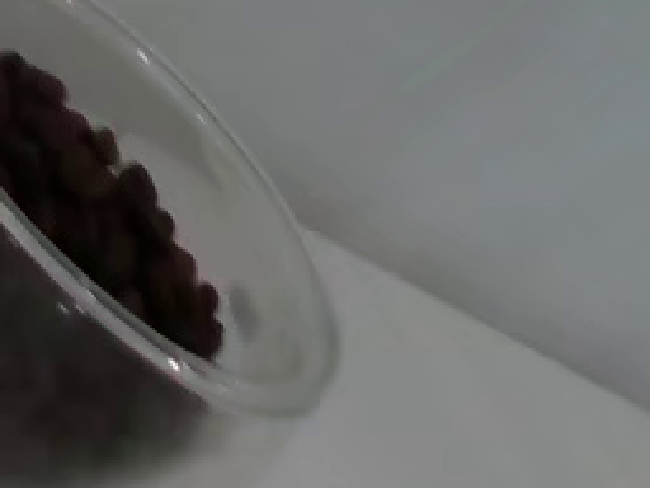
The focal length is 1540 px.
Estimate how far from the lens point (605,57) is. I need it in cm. 54.3 cm
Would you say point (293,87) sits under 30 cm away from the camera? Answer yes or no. No
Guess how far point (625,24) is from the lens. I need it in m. 0.533 m
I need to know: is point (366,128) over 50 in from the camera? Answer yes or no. No
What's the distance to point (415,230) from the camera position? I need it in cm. 57.8 cm
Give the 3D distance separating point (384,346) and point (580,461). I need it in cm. 11.4 cm
